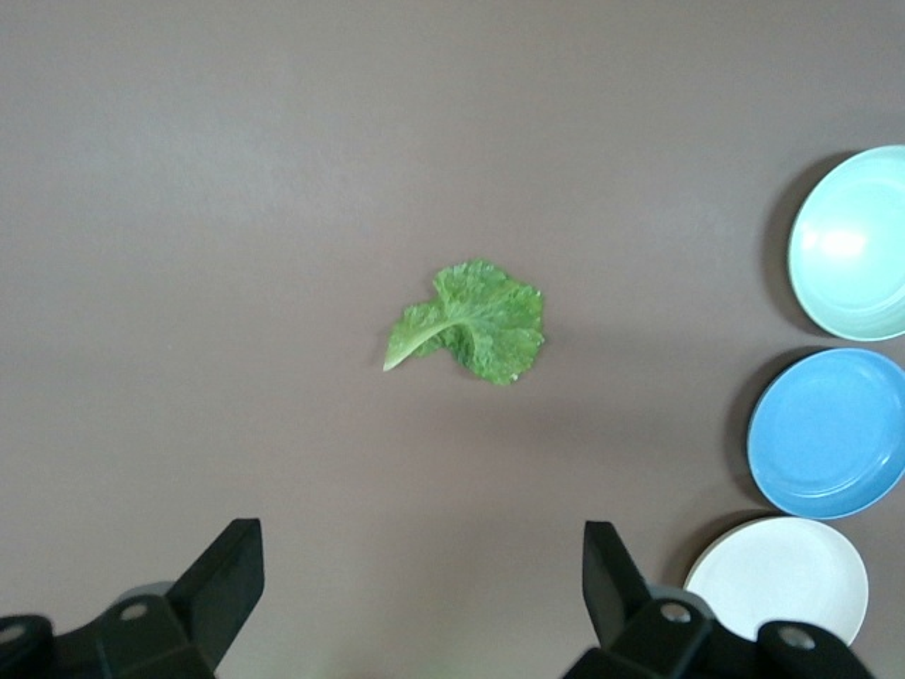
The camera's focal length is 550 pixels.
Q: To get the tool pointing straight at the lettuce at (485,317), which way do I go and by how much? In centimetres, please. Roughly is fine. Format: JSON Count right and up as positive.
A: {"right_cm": 4, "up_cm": 6}
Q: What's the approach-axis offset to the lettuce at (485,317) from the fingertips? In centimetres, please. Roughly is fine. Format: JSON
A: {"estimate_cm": 40}
